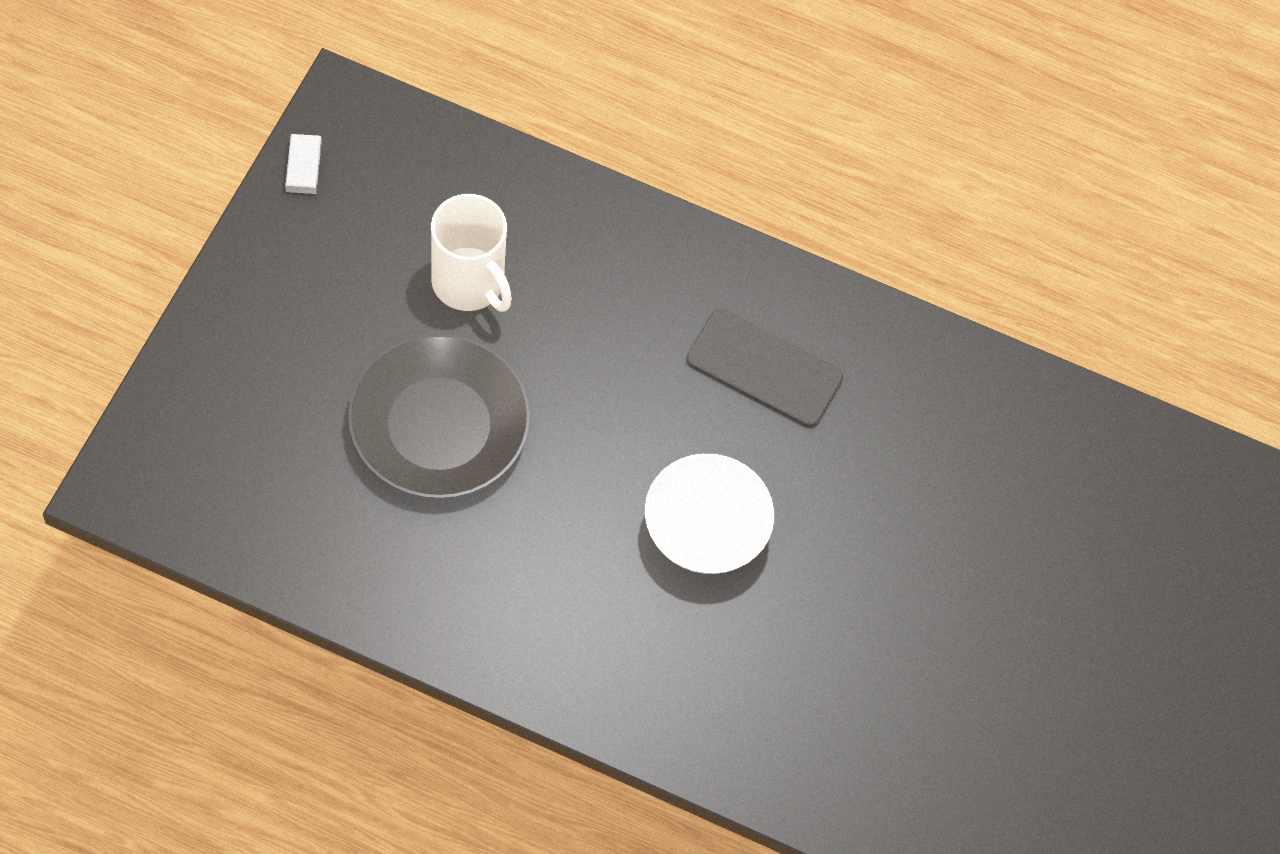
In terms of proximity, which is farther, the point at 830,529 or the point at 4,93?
the point at 4,93

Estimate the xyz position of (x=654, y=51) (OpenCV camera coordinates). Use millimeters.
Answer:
(21, -547, 3836)

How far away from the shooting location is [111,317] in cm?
358.9

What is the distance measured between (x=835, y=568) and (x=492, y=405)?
1.307ft

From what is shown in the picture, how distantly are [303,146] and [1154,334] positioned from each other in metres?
1.375

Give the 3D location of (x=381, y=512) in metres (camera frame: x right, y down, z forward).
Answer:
(-0.267, 0.088, 2.718)

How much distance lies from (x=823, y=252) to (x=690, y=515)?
3.455 ft

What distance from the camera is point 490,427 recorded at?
276.4 centimetres

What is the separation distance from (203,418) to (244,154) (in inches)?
40.93

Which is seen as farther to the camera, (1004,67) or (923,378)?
(1004,67)

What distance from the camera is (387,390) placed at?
9.082 feet

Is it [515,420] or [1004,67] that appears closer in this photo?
[515,420]

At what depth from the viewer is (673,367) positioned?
2814 millimetres

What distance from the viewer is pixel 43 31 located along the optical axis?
3.775 metres

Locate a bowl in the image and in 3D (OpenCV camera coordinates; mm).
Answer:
[709, 513], at (72, 90, 2740)

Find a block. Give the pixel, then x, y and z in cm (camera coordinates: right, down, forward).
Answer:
(303, 164), at (-36.7, -28.6, 286.8)

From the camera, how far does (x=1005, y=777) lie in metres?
2.645

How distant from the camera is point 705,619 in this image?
2.694 meters

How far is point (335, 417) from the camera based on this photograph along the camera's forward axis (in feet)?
9.056
